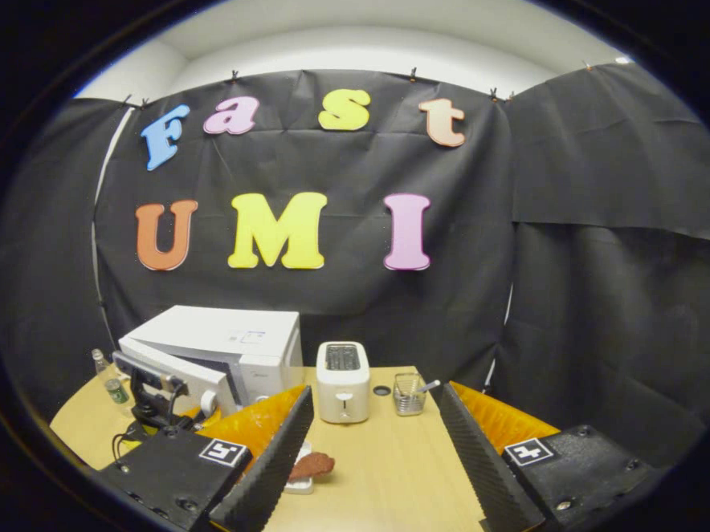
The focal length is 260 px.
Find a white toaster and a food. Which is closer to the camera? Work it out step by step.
White toaster: at (342, 364), depth ≈ 59.0 cm
Food: at (317, 462), depth ≈ 34.7 cm
Compare the depths: 34.7 < 59.0
Answer: food
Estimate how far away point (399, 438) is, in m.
0.503
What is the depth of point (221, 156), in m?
0.721
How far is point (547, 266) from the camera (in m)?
0.736
